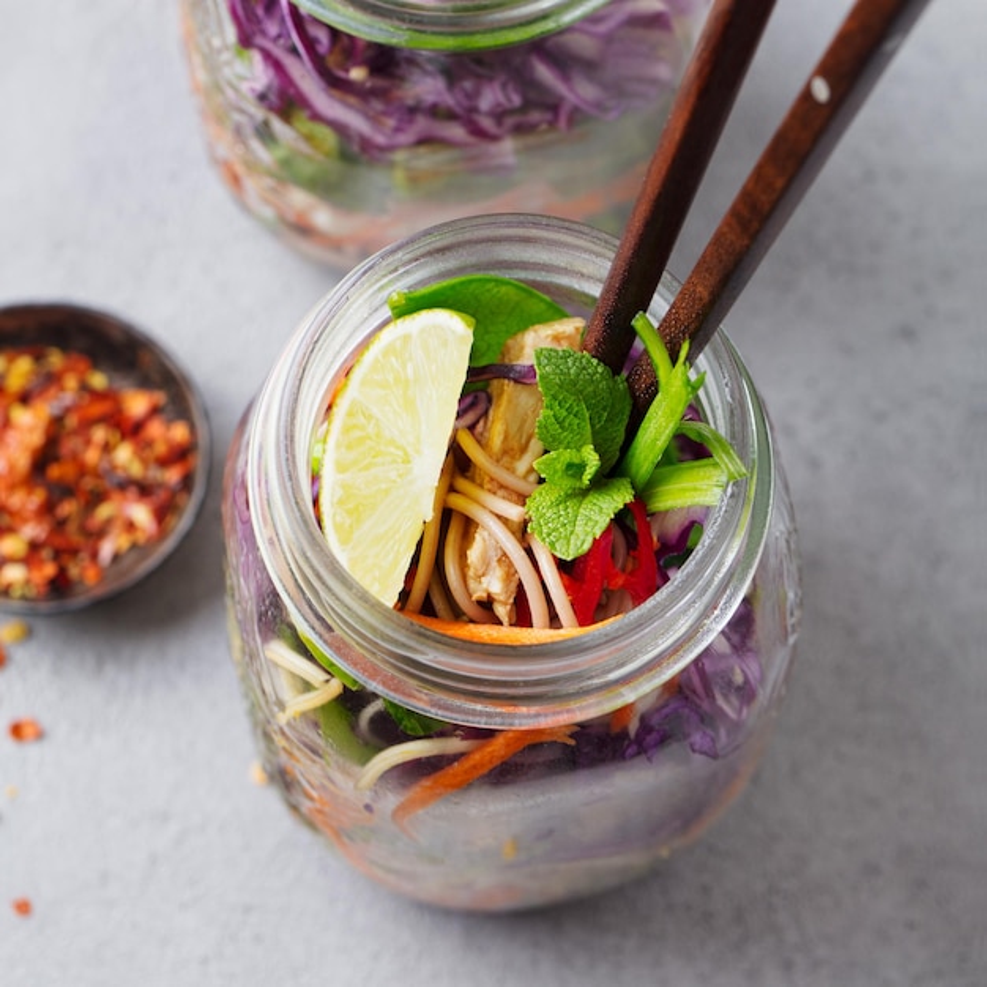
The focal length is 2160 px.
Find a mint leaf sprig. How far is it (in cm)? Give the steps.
Location: (599, 445)
Edge pixels: (530, 517), (700, 376)
Apparent size = √((700 - 530)² + (517 - 376)²) = 221 px
True size ≈ 3.5 cm
Distance from the camera = focal length · true size / apparent size = 2160 · 3.5 / 221 = 34.2 cm
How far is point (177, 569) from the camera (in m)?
0.483
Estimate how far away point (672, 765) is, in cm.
38.1
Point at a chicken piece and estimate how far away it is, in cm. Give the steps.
Location: (516, 458)
Edge pixels: (481, 599), (538, 325)
Apparent size = √((538 - 481)² + (599 - 325)²) = 280 px
True size ≈ 4.7 cm
Distance from the camera = focal length · true size / apparent size = 2160 · 4.7 / 280 = 36.3 cm
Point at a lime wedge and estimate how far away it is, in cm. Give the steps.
Location: (391, 445)
Edge pixels: (357, 581), (429, 309)
Apparent size = √((429 - 357)² + (581 - 309)²) = 281 px
True size ≈ 4.6 cm
Distance from the camera = focal length · true size / apparent size = 2160 · 4.6 / 281 = 35.4 cm
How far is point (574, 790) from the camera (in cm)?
37.3
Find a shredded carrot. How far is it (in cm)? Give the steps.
Location: (500, 631)
Edge pixels: (402, 612), (617, 618)
Apparent size = √((617 - 402)² + (618 - 612)²) = 215 px
True size ≈ 3.4 cm
Distance from the camera = focal length · true size / apparent size = 2160 · 3.4 / 215 = 34.2 cm
